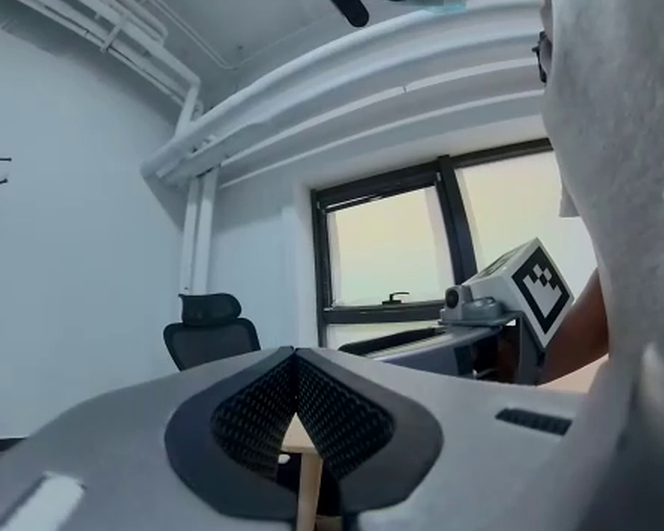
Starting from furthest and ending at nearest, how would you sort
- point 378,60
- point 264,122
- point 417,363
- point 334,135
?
point 334,135
point 264,122
point 378,60
point 417,363

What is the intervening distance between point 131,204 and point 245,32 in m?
1.84

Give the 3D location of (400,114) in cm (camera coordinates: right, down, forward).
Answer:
(42.7, -85.9, 115.1)

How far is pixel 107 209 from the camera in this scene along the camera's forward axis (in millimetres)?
1082

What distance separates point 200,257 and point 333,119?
4.010 ft

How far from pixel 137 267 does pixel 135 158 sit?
2.873 feet

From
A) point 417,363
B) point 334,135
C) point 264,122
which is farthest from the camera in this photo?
point 334,135

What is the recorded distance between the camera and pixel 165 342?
0.70 m

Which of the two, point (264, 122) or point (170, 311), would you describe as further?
point (170, 311)

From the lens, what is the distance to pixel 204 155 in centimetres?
128.7

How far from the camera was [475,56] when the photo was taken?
0.74 metres

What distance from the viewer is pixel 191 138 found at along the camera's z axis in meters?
1.10

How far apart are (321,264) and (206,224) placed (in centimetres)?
84.9

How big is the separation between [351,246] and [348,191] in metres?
0.39

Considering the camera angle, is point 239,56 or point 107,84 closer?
point 107,84

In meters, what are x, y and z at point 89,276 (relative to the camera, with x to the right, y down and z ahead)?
(-1.515, 0.122, 0.971)

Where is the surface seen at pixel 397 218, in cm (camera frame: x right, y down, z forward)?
(43.4, -30.1, 145.7)

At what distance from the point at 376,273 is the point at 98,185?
200.7 centimetres

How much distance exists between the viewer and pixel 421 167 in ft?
4.46

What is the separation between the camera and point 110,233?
1109 mm

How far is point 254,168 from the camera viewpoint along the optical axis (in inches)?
60.84

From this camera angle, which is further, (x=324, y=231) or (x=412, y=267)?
(x=324, y=231)

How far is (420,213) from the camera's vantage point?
4.607 feet
